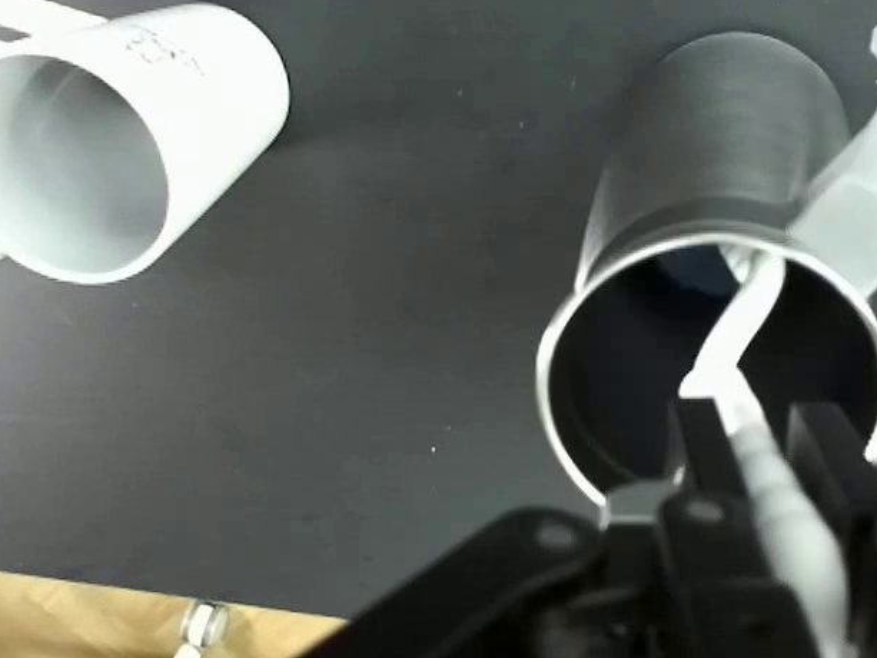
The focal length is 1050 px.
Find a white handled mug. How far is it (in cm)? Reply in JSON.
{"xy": [110, 165], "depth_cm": 42.2}
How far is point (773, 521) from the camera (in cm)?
14.2
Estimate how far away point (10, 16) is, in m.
0.400
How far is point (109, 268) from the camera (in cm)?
38.0
